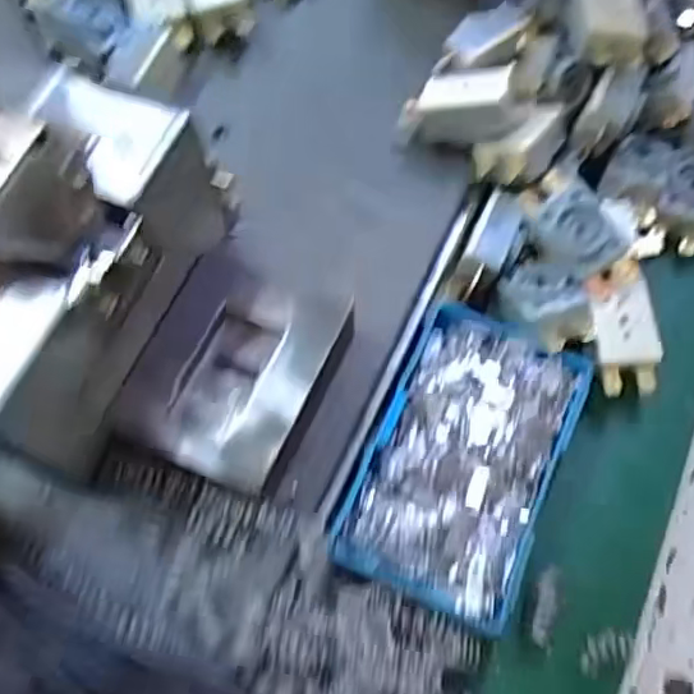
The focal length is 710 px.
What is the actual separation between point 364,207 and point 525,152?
7.4 centimetres

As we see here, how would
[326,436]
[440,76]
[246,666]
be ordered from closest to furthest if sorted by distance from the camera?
[246,666]
[326,436]
[440,76]

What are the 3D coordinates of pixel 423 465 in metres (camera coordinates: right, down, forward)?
(0.031, 0.048, 0.288)

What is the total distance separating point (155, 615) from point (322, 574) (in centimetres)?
6.1

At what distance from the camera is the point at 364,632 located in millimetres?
259

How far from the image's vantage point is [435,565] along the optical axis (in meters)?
0.272

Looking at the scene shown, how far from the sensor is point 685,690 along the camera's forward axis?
26.7 centimetres

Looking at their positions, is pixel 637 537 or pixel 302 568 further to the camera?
pixel 637 537

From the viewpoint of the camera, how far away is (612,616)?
32.9cm

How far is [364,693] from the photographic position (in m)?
0.252

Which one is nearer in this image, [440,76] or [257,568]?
[257,568]

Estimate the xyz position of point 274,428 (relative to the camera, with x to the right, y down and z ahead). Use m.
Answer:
(-0.026, 0.029, 0.255)

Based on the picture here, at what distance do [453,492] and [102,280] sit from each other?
15.6cm

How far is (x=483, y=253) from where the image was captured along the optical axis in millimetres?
322

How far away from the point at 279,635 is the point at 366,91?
0.823ft

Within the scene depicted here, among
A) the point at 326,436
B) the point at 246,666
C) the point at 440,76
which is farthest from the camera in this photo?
the point at 440,76

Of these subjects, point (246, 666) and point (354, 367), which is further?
point (354, 367)

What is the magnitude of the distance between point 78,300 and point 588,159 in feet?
0.783

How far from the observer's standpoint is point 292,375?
26.3cm

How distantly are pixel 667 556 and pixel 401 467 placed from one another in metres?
0.111

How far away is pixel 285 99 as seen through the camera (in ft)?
1.133

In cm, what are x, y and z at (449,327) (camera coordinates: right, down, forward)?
(4.4, -0.8, 30.7)

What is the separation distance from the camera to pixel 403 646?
10.19 inches
